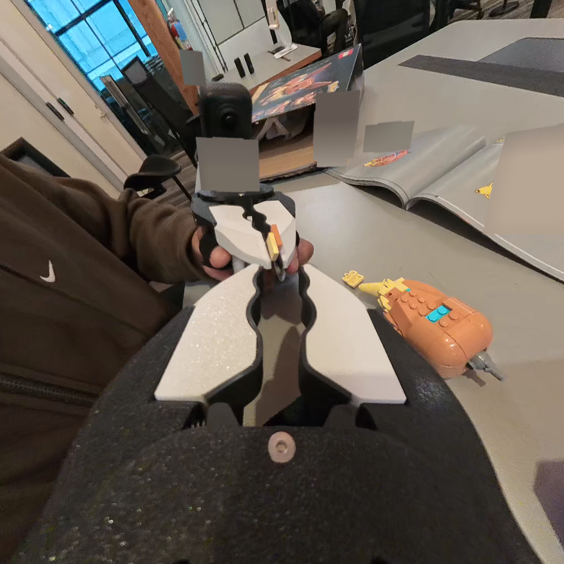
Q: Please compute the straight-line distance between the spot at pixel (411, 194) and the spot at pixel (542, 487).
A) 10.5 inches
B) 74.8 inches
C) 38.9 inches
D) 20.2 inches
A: A
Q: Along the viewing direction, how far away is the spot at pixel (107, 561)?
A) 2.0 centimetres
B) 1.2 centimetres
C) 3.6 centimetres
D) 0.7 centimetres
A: C
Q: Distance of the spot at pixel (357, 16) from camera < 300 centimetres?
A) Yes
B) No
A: A
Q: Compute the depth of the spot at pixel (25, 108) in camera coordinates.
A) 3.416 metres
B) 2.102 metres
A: B
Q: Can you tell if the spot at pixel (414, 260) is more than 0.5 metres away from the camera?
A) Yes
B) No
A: B
